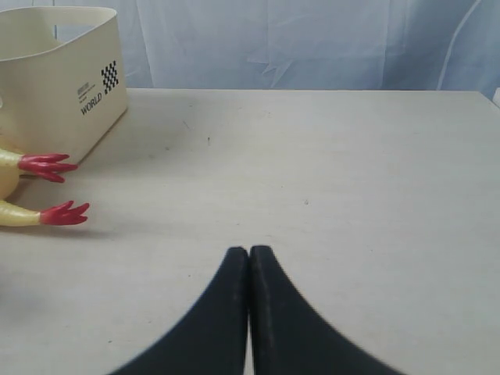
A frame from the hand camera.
Report the distance the small chicken at (16,164) lies ahead of the fingertips along the gripper's heading.
1. 230 mm
2. 115 mm
3. 163 mm
Answer: 1
left/right distance from the fingertips to the small chicken at (16,164)
1. 207 mm to the left
2. 207 mm to the right
Answer: 1
